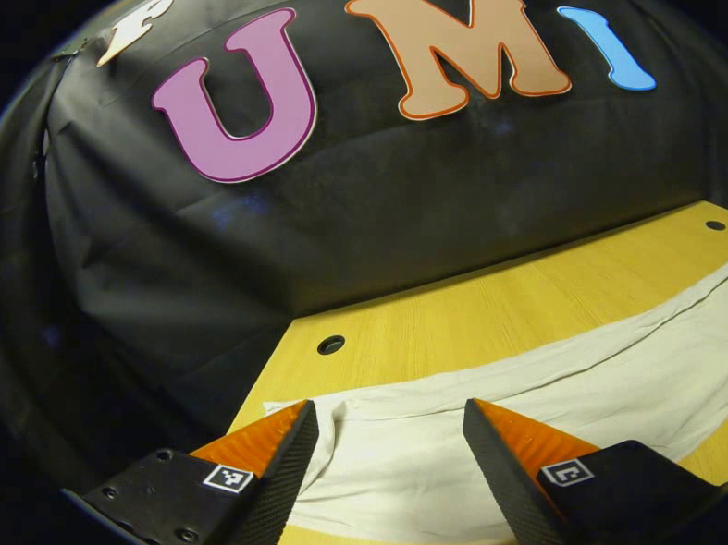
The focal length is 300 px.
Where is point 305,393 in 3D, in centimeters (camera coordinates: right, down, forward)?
(-8.8, 19.8, 38.9)

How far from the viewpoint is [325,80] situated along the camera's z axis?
350mm

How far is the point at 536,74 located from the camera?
31.7 centimetres

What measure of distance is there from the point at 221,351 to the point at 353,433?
447mm

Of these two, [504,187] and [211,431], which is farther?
[211,431]

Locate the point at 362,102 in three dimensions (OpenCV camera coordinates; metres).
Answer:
(-0.009, -0.287, 0.373)

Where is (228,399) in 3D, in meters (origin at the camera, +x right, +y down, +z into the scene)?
(-0.365, 0.371, 0.652)

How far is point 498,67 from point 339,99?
257mm

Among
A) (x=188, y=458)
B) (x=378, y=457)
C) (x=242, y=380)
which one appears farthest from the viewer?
(x=242, y=380)

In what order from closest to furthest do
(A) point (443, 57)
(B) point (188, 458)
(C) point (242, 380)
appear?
(B) point (188, 458)
(A) point (443, 57)
(C) point (242, 380)

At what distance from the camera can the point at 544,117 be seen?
1.185 feet

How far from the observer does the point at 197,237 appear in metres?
0.489

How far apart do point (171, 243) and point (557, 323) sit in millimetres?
661

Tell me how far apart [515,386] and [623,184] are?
507 mm

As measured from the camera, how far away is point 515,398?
242 millimetres

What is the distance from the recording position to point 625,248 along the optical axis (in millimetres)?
379

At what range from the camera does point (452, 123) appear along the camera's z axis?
1.268ft

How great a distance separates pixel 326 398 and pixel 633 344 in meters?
0.390

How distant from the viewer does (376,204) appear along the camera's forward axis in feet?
1.540

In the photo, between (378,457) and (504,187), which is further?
(504,187)

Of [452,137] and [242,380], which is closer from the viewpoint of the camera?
[452,137]

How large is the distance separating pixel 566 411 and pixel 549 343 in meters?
0.116

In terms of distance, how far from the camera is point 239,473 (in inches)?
2.55
